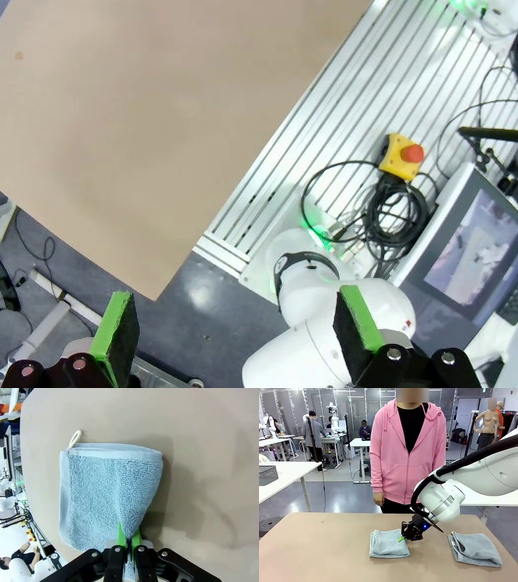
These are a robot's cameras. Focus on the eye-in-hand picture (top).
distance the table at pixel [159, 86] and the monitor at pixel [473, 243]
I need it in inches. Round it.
30 inches.
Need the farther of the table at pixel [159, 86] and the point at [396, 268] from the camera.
The point at [396, 268].
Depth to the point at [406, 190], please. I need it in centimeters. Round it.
74 centimeters.
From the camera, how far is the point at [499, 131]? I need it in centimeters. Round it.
55 centimeters.
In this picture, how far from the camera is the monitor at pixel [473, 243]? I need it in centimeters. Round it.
75 centimeters.
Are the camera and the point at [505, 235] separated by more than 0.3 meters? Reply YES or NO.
YES.
